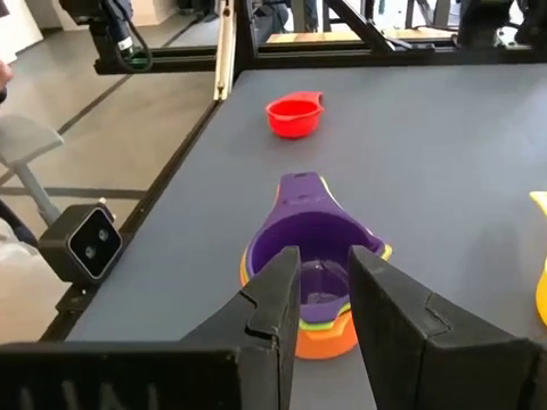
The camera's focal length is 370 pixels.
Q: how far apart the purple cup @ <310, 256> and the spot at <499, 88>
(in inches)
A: 15.4
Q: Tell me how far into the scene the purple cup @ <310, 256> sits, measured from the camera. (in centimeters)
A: 26.2
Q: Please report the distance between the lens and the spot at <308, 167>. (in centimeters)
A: 38.6
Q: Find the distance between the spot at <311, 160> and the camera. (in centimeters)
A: 39.6
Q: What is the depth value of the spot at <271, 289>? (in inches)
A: 3.1
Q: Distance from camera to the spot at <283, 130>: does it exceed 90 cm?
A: no
